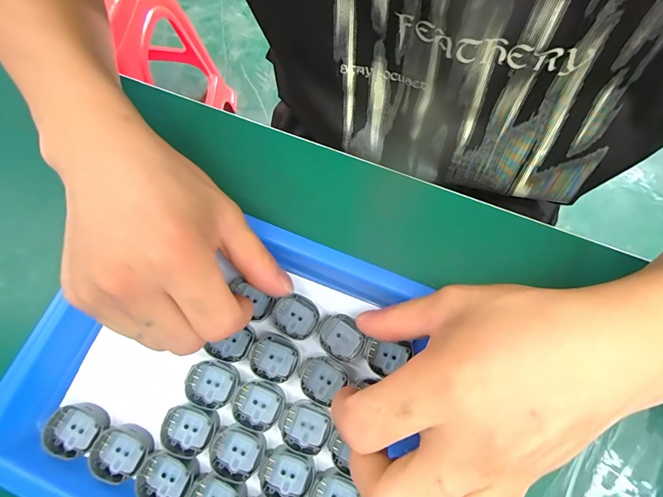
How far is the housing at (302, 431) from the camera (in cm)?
19.0
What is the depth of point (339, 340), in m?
0.204
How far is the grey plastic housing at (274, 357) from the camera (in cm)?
20.2
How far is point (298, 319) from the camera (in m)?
0.207
